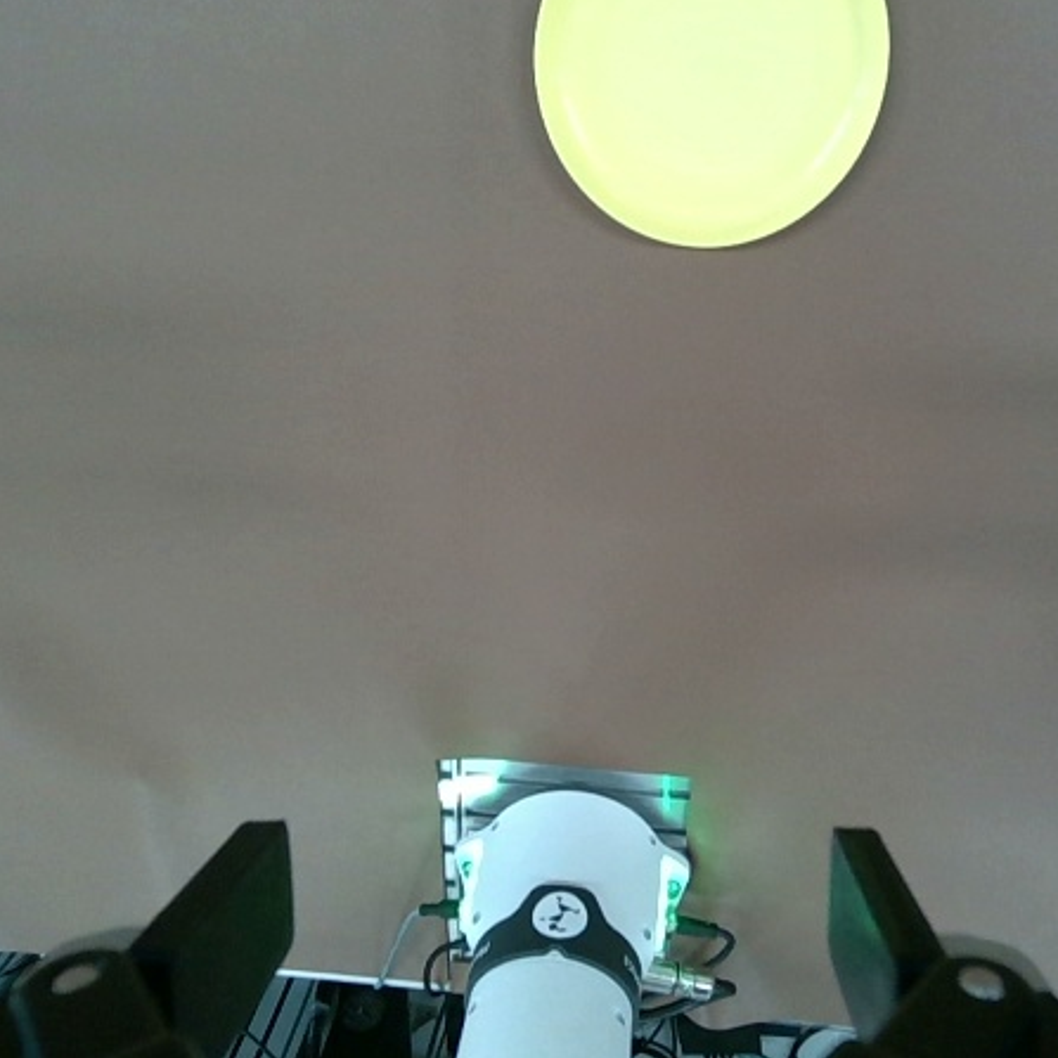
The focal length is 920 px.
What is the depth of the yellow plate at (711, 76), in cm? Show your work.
Real size: about 18.1 cm
Edges: (540, 97), (881, 97)
Size in the image = 881 - 540 = 341 px
Depth = focal length * real size / size in the image = 920 * 18.1 / 341 = 48.8 cm
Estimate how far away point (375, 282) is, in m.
0.548
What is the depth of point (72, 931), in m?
0.804
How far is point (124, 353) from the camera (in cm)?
57.5
